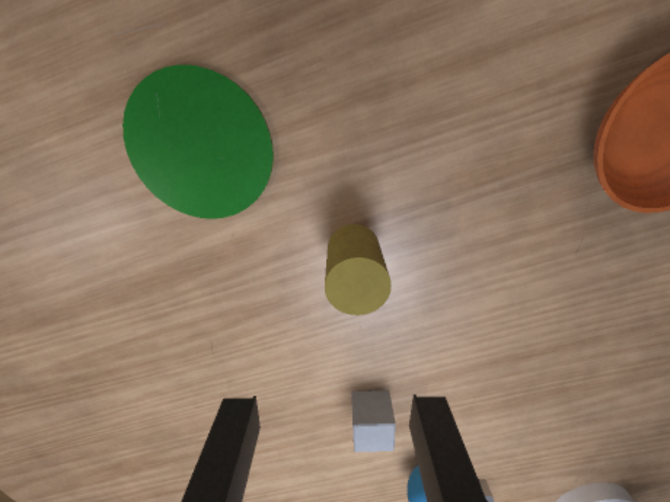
* **range to the bowl at column 661, row 133:** 0.189 m.
* **viewer distance to the block at column 373, row 421:** 0.259 m.
* **range to the coaster at column 198, row 141:** 0.195 m.
